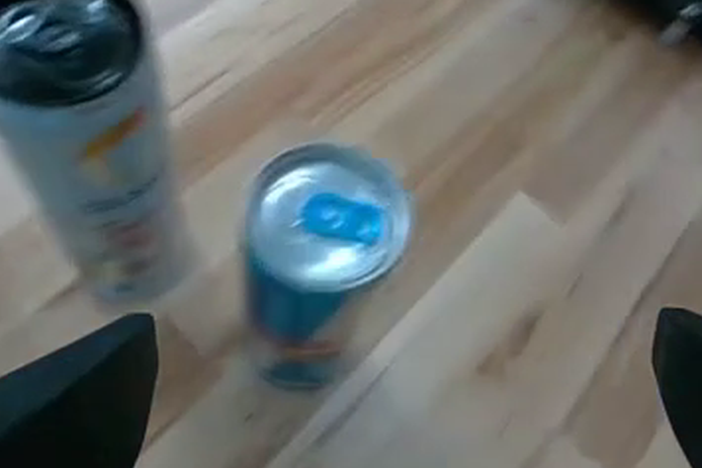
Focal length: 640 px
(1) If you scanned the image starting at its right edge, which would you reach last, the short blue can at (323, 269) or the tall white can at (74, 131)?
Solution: the tall white can
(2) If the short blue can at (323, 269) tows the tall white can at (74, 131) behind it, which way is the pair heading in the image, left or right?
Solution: right
